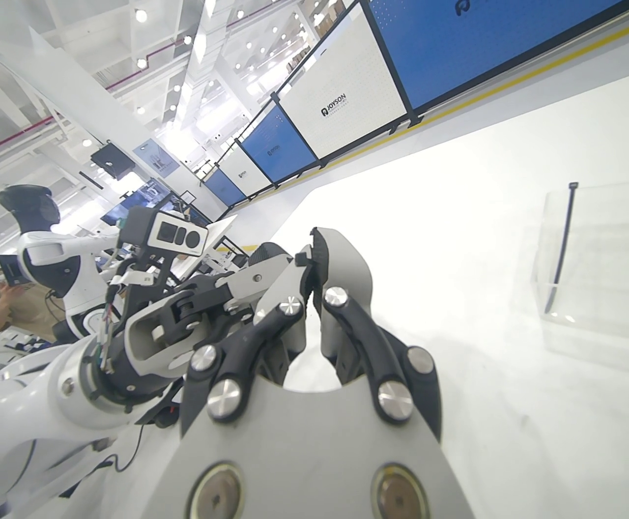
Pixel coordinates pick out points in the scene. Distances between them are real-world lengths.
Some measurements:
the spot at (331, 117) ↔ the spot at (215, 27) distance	3.36 m.
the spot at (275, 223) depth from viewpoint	2.76 m.
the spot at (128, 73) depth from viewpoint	3.62 m.
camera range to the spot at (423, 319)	0.22 m.
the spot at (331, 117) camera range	2.48 m.
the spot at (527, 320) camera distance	0.17 m.
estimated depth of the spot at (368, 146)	2.53 m.
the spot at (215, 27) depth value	3.82 m.
